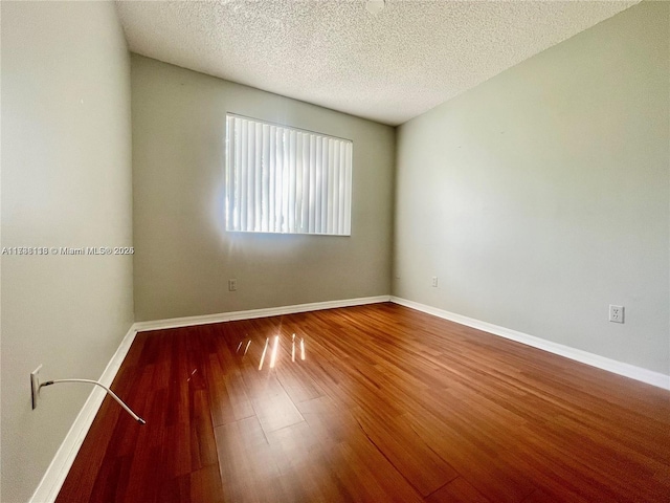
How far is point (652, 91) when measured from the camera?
5.34 feet

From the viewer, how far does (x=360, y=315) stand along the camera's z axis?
2992mm

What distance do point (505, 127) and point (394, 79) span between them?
1.19 metres

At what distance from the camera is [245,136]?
108 inches

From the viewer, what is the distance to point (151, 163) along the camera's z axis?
7.67ft

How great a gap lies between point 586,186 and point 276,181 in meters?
2.81

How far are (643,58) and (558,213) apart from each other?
3.49 ft

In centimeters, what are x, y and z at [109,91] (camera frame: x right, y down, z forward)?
(-144, -102, 160)

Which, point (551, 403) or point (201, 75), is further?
point (201, 75)

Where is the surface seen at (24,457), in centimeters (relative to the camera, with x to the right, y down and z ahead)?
(-87, 58, 70)

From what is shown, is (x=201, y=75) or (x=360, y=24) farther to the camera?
(x=201, y=75)

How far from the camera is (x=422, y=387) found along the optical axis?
1.50 m

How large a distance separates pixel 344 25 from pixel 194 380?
2688 mm

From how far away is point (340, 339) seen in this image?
2244 millimetres

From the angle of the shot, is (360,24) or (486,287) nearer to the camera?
(360,24)

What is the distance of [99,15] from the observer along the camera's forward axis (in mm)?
1429

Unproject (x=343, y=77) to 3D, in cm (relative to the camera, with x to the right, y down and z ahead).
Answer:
(9, -177, 253)

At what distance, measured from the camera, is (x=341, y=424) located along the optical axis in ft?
3.83

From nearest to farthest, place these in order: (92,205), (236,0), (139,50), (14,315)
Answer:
1. (14,315)
2. (92,205)
3. (236,0)
4. (139,50)

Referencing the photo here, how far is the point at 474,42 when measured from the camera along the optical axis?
2035mm

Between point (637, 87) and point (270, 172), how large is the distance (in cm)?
302

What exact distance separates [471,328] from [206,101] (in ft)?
11.9

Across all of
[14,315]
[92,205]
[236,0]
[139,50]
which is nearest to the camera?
[14,315]
